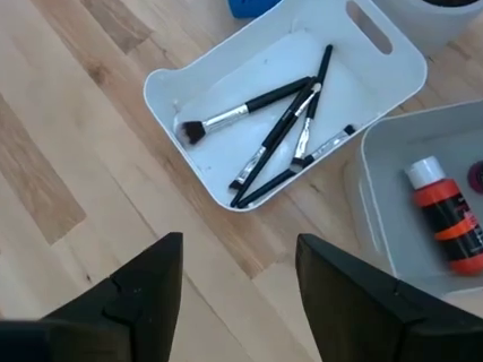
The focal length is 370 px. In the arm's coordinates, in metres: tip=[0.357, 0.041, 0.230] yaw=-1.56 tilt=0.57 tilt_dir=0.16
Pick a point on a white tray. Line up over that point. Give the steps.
White tray: at (269, 54)
Where the gripper would land: (243, 257)
Gap right in the image ~ 0.031 m
Gap up in the image ~ 0.202 m
Image right, in the arm's axes = (cos(yaw), sin(yaw)) = (cos(-1.56), sin(-1.56)) = (0.011, -1.000)
Image up, in the arm's axes = (-sin(yaw), cos(yaw)) = (1.000, 0.011)
Move = gap right * image right + gap up * image up = 0.031 * (0.011, -1.000) + 0.202 * (1.000, 0.011) = (0.202, -0.029) m
Goal = tip + move = (0.357, 0.041) + (0.202, -0.029) = (0.559, 0.012) m
Length of the move = sqrt(0.202**2 + (-0.029)**2) = 0.204 m
Already lined up (within 0.02 m)? 0.204 >= 0.02, so no
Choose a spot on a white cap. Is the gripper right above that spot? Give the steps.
White cap: at (425, 172)
Where the gripper would land: (243, 257)
Gap right in the image ~ 0.159 m
Gap up in the image ~ 0.071 m
Image right, in the arm's axes = (cos(yaw), sin(yaw)) = (cos(-1.56), sin(-1.56)) = (0.011, -1.000)
Image up, in the arm's axes = (-sin(yaw), cos(yaw)) = (1.000, 0.011)
Move = gap right * image right + gap up * image up = 0.159 * (0.011, -1.000) + 0.071 * (1.000, 0.011) = (0.073, -0.158) m
Goal = tip + move = (0.357, 0.041) + (0.073, -0.158) = (0.430, -0.117) m
Length of the move = sqrt(0.073**2 + (-0.158)**2) = 0.174 m
Lined up (within 0.02 m)? 0.174 >= 0.02, so no
